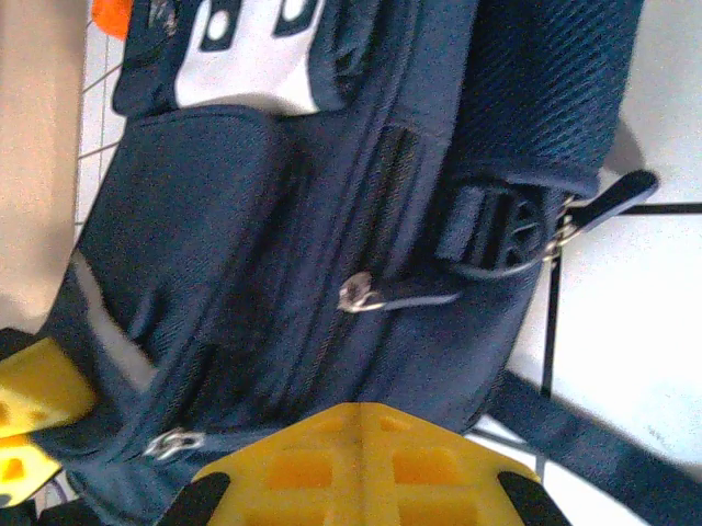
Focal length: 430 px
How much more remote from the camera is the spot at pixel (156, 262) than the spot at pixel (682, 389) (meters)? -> 0.034 meters.
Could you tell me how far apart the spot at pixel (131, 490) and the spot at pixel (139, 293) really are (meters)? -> 0.079 meters.
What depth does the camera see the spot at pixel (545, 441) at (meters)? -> 0.174 meters.
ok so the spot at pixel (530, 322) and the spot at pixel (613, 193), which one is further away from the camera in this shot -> The spot at pixel (530, 322).
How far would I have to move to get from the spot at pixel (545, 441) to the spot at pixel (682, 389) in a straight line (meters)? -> 0.053 meters.
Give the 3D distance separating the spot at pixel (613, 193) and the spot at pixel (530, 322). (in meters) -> 0.060 meters.
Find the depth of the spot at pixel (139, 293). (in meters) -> 0.179 meters.
